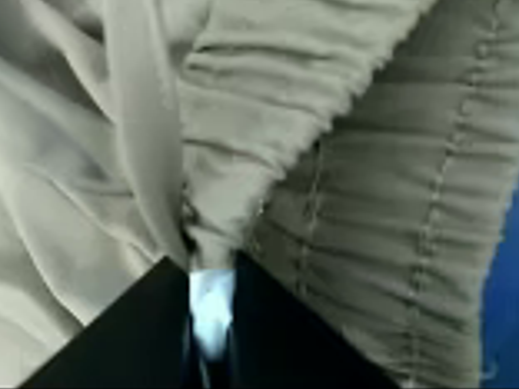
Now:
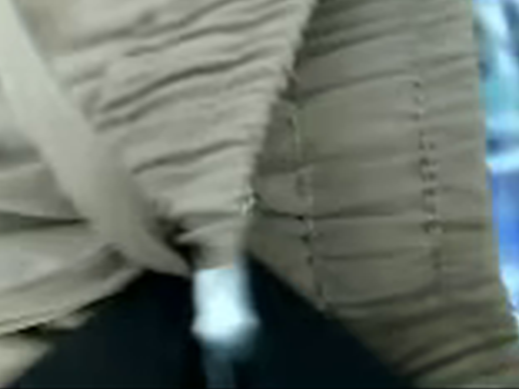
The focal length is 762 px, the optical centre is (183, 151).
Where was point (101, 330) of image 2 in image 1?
on the gripper
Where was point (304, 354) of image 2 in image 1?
on the gripper
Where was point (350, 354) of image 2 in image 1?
on the gripper
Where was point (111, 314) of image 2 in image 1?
on the gripper
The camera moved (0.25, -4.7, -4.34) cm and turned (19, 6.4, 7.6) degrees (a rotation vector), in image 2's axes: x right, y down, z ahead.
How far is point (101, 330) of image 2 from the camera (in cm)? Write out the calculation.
Same point in image 1: it moves with the camera, so can't triangulate
Depth ≈ 12.1 cm
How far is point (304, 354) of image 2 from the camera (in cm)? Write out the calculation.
Same point in image 1: it moves with the camera, so can't triangulate
Depth ≈ 11.2 cm
